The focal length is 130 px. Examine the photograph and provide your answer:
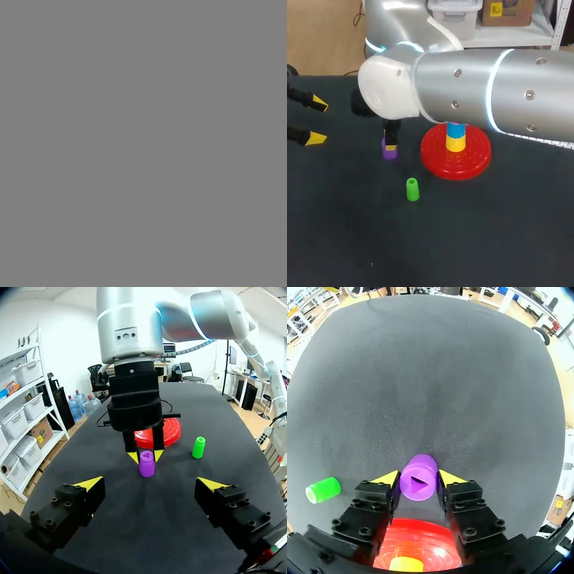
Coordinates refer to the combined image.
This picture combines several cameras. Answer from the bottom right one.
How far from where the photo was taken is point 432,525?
12.9 cm

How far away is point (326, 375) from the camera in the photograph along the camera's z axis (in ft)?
0.490

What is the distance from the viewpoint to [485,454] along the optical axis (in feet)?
0.462

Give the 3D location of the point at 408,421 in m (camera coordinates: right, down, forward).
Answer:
(-0.025, -0.010, 0.144)

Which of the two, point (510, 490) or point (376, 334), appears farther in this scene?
point (376, 334)

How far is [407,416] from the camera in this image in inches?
5.69

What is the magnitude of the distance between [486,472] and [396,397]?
5.68 inches

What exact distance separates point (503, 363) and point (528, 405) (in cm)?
7.5

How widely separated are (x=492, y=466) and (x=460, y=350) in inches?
6.47

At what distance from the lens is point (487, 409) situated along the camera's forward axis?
146 millimetres

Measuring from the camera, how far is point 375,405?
0.477ft

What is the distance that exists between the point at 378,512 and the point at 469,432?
123 mm

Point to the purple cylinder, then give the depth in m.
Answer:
(417, 477), 0.082 m

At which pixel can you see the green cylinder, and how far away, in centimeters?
(323, 489), 10.1 centimeters

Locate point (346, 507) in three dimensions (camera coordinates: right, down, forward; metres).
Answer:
(-0.123, 0.118, 0.131)

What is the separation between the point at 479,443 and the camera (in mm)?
142

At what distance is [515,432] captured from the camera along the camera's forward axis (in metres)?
0.143
